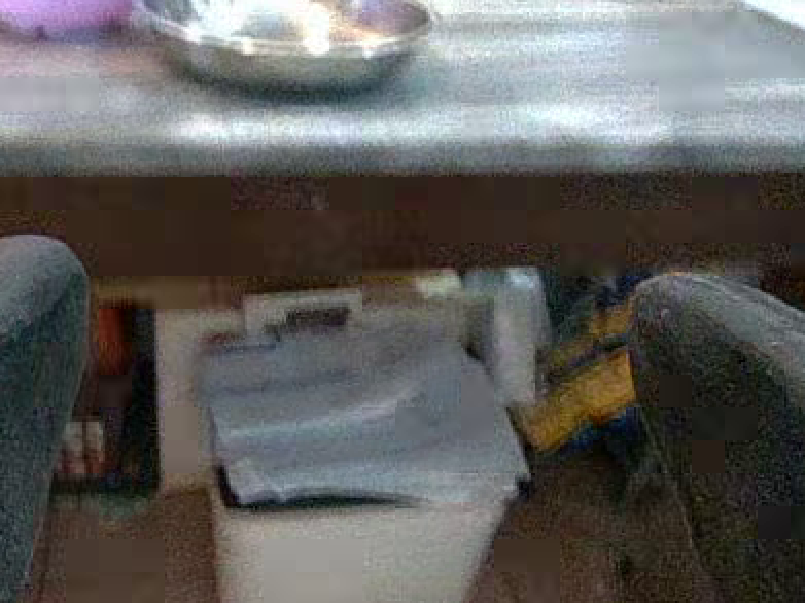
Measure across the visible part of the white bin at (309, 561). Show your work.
Physical size ≈ 29.7 cm
Opposite edges: (217, 557), (479, 570)
Size in the image = √((479 − 217)² + (570 − 557)²) = 262 px
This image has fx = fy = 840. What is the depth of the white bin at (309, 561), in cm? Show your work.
Distance from the camera = focal length × physical size / size in the image = 840 × 29.7 / 262 = 95.2 cm
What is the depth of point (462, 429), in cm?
88.2
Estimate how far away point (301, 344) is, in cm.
95.2
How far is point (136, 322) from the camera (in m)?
1.021
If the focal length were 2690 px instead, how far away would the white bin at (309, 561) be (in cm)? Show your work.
Distance from the camera = focal length × physical size / size in the image = 2690 × 29.7 / 262 = 304.9 cm
